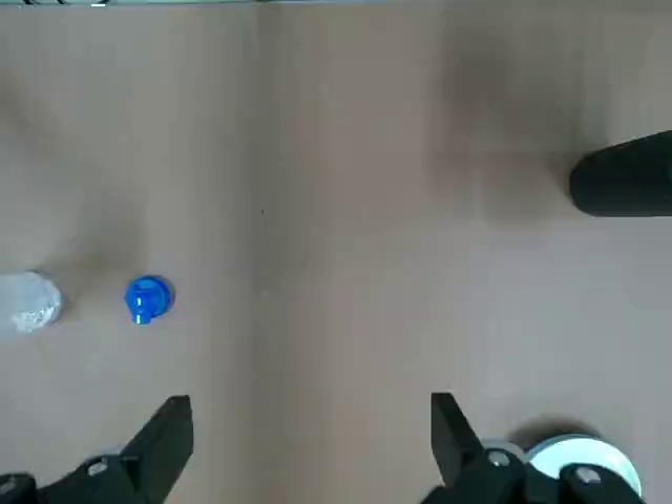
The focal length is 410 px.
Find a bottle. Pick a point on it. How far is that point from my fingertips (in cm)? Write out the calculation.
Where the fingertips would meet: pixel (315, 396), depth ≈ 15.6 cm
Bottle: pixel (32, 301), depth ≈ 56.8 cm
Forward = object depth - fingertip depth = 56.8 - 15.6 = 41.2 cm
Right of the fingertips ≈ -42.1 cm
Down from the fingertips ≈ 1.3 cm
Distance = √(forward² + right² + down²) = √(41.2² + (-42.1)² + 1.3²) = 58.9 cm
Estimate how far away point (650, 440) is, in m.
0.62
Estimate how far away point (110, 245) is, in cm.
61.1
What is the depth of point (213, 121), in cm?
59.5
